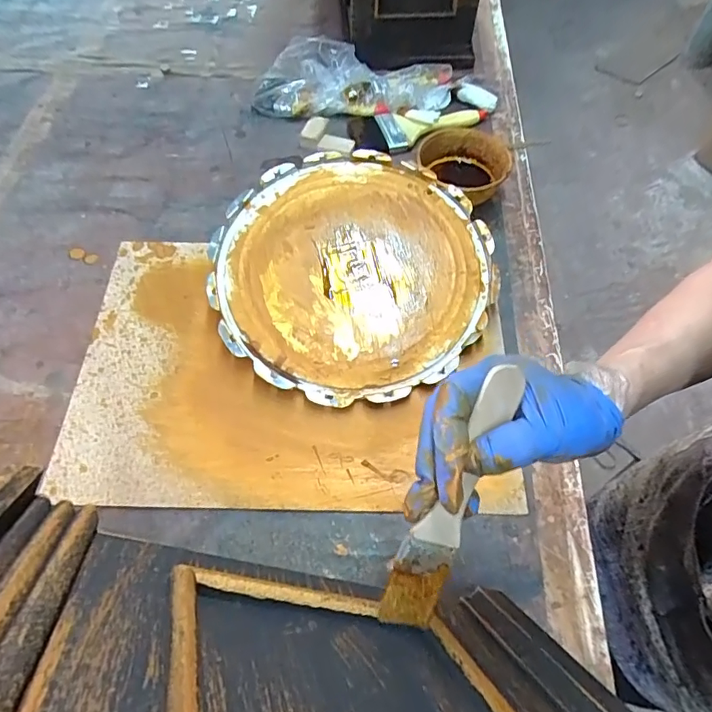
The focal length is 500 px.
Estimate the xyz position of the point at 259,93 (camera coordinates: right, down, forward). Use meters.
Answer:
(-0.140, -0.381, 0.718)

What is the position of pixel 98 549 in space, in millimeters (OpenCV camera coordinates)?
(-121, 91, 233)

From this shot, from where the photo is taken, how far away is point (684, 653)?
0.488 m

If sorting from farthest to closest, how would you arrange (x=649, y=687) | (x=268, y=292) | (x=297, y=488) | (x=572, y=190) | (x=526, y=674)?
(x=572, y=190) → (x=649, y=687) → (x=268, y=292) → (x=297, y=488) → (x=526, y=674)

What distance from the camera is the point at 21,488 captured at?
0.224 m

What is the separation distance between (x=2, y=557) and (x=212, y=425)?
0.300m

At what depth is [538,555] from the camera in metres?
0.429

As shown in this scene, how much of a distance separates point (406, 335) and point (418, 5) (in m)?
0.490

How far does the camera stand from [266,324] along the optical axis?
0.517m

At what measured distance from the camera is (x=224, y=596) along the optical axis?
0.228m

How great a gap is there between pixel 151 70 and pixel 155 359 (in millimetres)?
529

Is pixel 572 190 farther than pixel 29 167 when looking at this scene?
Yes

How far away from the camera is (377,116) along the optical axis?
0.690 m

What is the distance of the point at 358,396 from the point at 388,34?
1.788 feet

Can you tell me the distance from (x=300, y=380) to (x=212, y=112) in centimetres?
47.5

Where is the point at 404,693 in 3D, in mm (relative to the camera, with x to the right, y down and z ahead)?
(20, 141, 207)

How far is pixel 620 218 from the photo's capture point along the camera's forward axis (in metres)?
1.496

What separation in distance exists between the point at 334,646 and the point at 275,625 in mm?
28

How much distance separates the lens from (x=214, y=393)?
508mm

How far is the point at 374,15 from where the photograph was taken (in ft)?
2.256

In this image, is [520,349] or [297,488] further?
[520,349]

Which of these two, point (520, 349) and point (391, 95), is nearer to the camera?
point (520, 349)

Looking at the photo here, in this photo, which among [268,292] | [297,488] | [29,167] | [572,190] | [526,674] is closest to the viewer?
[526,674]
